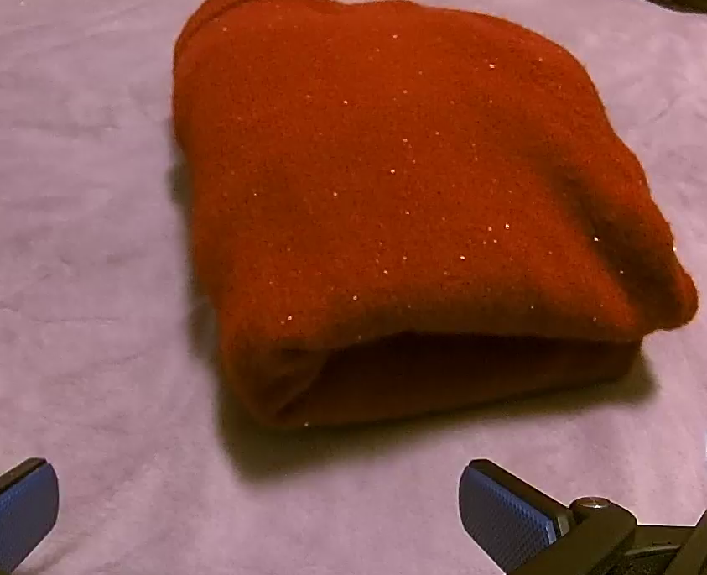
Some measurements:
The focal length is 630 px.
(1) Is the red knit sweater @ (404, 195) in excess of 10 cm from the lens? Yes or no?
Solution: yes
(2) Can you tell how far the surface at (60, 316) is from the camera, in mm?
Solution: about 292 mm
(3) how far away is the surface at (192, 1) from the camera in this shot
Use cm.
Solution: about 51.1 cm
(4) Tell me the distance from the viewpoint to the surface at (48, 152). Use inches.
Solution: about 14.6 in
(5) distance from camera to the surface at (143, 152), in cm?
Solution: about 37.7 cm
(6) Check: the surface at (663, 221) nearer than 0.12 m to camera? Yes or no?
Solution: no
